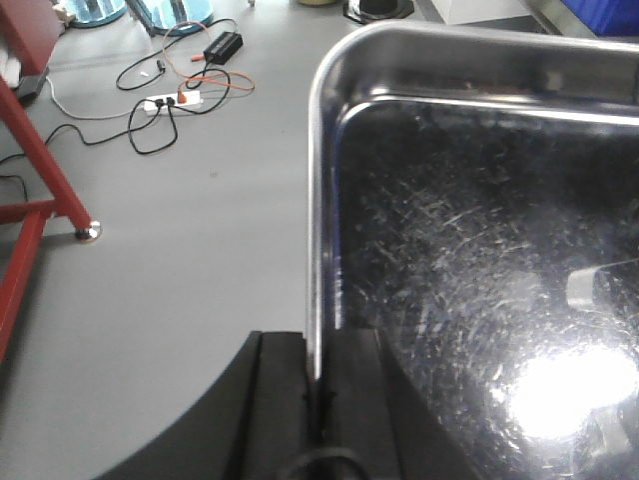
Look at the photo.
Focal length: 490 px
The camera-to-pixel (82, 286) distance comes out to one hundred forty-four centimetres.
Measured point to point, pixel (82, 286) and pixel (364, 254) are one hundred forty-four centimetres apart.
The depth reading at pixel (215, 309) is one hundred thirty-five centimetres.
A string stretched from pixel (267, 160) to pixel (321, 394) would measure one hundred seventy-one centimetres.
